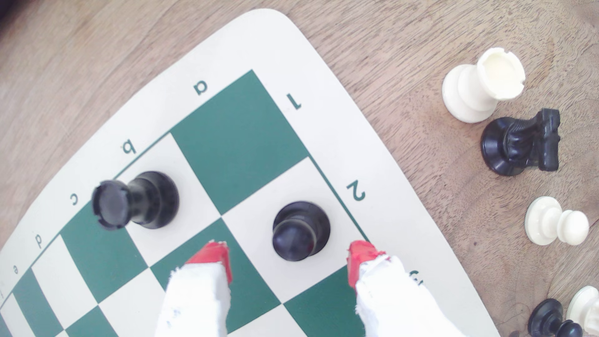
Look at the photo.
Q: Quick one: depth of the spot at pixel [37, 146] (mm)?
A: 137
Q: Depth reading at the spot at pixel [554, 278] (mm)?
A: 124
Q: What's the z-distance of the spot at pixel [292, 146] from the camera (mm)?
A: 129
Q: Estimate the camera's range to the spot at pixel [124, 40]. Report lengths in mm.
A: 135
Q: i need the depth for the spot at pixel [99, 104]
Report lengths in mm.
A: 135
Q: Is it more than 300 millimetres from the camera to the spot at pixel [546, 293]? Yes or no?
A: No.
